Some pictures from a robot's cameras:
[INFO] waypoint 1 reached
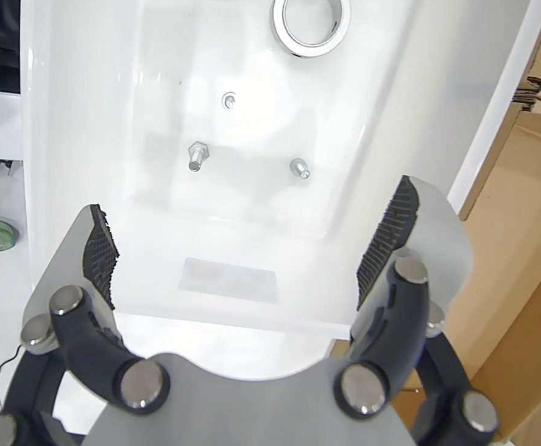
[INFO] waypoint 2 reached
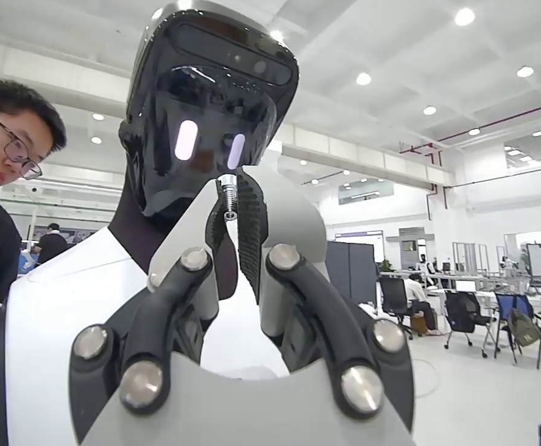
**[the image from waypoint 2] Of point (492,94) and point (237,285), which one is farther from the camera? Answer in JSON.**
{"value": "point (492,94)"}

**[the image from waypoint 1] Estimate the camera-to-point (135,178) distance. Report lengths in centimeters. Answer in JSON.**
{"value_cm": 21.5}

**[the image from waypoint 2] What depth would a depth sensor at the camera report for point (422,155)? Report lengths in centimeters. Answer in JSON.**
{"value_cm": 724.3}

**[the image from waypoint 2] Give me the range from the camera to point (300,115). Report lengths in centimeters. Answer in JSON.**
{"value_cm": 579.2}

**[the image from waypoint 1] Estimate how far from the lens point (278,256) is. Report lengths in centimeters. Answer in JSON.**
{"value_cm": 25.9}

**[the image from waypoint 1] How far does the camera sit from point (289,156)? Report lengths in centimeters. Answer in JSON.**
{"value_cm": 21.9}

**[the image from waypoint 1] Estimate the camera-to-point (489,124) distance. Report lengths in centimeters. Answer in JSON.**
{"value_cm": 12.8}

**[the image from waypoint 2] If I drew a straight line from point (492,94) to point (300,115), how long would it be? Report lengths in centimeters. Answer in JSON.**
{"value_cm": 356.2}

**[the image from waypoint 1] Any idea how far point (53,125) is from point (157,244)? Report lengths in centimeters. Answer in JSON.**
{"value_cm": 13.2}

